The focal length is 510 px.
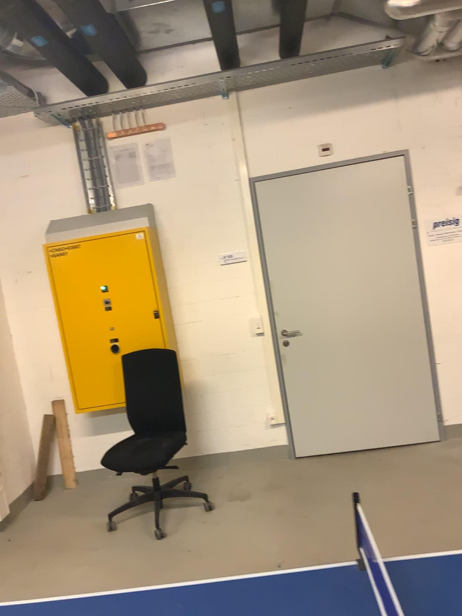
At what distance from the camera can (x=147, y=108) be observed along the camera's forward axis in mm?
3779

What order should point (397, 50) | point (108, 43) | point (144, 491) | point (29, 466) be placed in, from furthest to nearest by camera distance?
point (29, 466) > point (144, 491) > point (397, 50) > point (108, 43)

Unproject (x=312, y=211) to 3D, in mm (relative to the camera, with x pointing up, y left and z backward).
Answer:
(686, -636, -3922)

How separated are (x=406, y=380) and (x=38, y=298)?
3.01 m

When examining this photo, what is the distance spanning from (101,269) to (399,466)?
8.50 ft

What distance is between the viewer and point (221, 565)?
109 inches

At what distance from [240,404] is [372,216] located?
70.6 inches

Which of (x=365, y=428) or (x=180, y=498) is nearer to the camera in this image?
(x=180, y=498)

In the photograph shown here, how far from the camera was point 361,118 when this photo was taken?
152 inches

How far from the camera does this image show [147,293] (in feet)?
12.4

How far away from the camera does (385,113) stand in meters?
3.84

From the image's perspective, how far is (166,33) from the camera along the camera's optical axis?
3.90 meters

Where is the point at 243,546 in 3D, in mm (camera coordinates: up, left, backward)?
(-1402, -75, -2930)

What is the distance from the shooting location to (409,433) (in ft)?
13.2

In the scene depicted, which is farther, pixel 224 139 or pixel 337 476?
pixel 224 139

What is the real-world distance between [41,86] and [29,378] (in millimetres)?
2289

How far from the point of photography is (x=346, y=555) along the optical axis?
2.80 meters

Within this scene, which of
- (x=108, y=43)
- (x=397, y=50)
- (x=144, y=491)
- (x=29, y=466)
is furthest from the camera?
(x=29, y=466)

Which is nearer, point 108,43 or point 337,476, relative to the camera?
point 108,43

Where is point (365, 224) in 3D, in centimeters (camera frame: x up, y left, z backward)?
(59, -103, -390)

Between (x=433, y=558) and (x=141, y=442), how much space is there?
7.80ft

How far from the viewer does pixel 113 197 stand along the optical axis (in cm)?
404

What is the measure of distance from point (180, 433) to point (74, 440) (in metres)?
1.20
